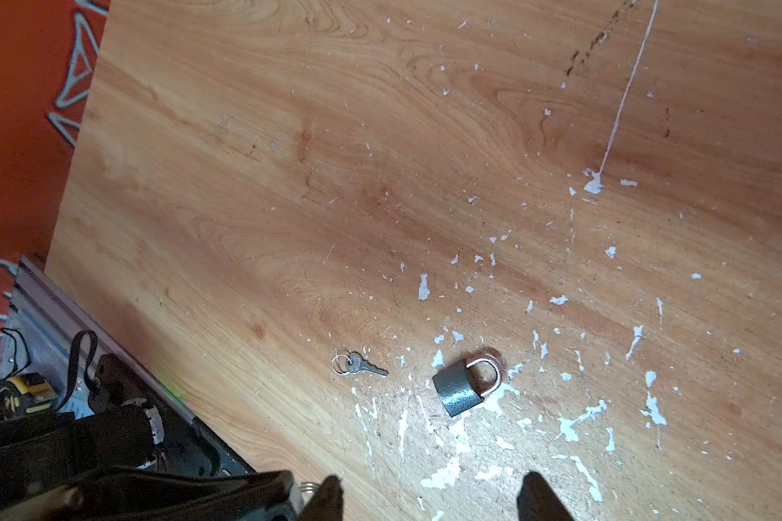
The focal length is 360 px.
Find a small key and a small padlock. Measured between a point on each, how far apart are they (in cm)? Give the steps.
Small key: pixel (356, 364), depth ≈ 31.0 cm
Small padlock: pixel (461, 393), depth ≈ 26.7 cm
Gap across the image ≈ 8.7 cm
Depth gap = 31.0 - 26.7 = 4.3 cm
Distance = √(gap across the image² + depth gap²) = √(8.7² + 4.3²) = 9.7 cm
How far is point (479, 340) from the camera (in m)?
0.275
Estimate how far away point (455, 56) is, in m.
0.278
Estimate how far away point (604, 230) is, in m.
0.244
